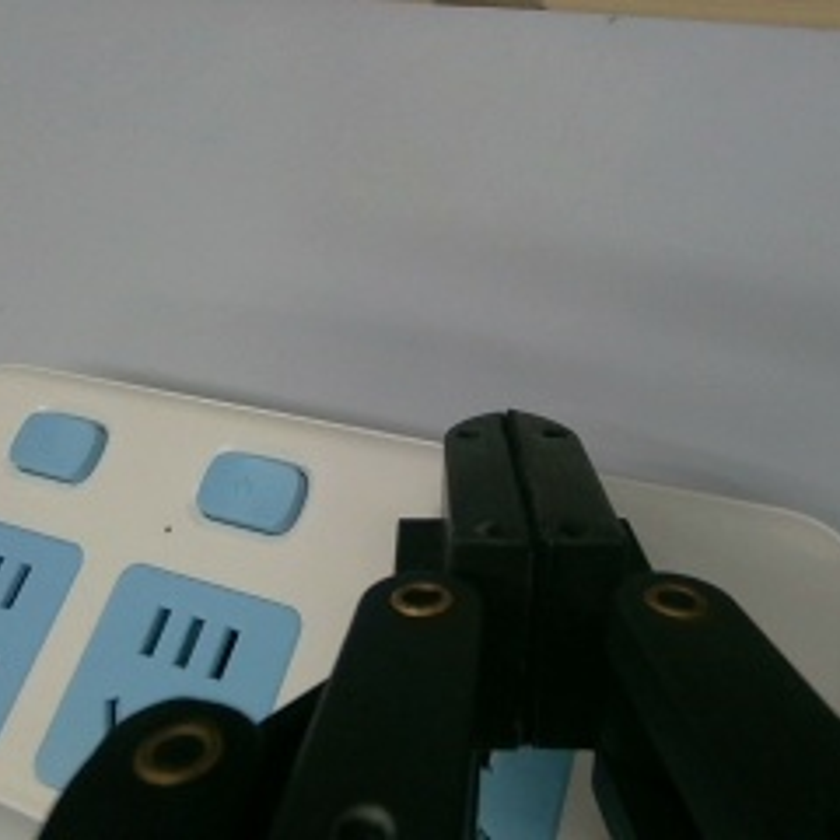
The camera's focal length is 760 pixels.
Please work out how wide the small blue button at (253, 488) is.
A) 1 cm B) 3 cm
A)
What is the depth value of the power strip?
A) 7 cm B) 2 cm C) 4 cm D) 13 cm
D)
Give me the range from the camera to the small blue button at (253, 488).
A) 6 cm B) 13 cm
B)
